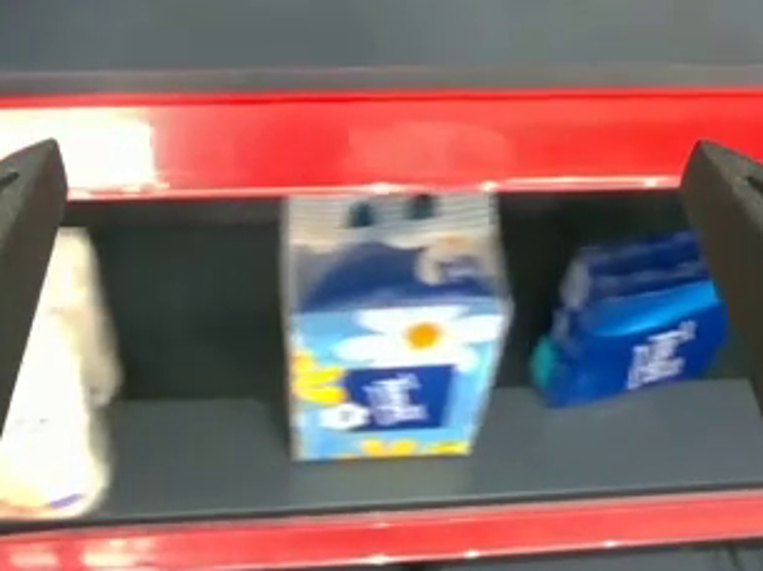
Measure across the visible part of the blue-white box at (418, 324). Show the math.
Real span ≈ 13.9 cm
Endpoints: (286, 330), (510, 320)
Span in pixels = √((510 − 286)² + (330 − 320)²) = 224 px
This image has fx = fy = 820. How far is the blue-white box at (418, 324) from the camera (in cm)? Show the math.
Distance from the camera = focal length × real span ÷ span in pixels = 820 × 13.9 ÷ 224 = 50.9 cm
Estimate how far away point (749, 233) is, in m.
0.106
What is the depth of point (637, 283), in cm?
55.4
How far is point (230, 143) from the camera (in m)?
0.298
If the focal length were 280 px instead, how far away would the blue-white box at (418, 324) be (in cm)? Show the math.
Distance from the camera = focal length × real span ÷ span in pixels = 280 × 13.9 ÷ 224 = 17.4 cm
